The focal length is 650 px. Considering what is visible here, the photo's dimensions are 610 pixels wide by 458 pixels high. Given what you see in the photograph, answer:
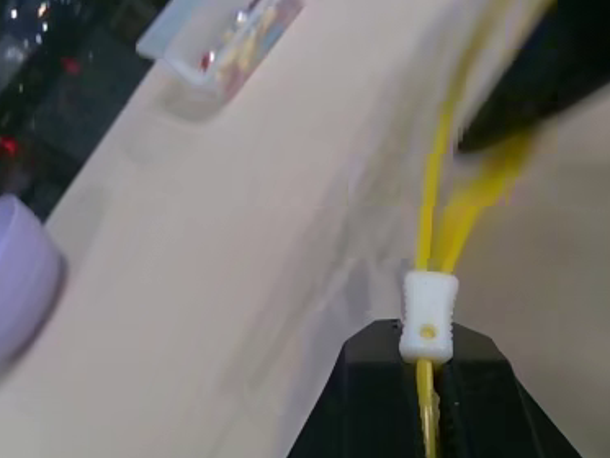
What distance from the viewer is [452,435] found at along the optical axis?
6.5cm

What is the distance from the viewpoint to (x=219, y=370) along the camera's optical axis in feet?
0.915

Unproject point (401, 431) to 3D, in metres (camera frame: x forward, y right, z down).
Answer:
(0.065, 0.010, 0.021)

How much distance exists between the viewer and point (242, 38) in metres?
0.463

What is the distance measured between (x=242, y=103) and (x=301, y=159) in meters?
0.117

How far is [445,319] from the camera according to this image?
0.081m

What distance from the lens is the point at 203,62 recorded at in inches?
19.24

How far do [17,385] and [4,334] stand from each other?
0.123ft

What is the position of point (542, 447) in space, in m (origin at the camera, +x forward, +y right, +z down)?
(0.063, 0.024, 0.022)

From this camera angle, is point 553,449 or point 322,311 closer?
point 553,449

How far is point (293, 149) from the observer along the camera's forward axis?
340mm

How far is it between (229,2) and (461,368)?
0.461 metres

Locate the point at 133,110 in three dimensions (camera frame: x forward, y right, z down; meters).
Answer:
(0.599, -0.152, -0.104)

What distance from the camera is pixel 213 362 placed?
28.5 centimetres

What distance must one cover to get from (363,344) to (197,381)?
0.718ft

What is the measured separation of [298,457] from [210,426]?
21.0 cm

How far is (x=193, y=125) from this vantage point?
47.0 cm

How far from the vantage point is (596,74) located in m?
0.101

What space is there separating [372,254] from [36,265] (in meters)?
0.271

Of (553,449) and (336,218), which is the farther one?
(336,218)
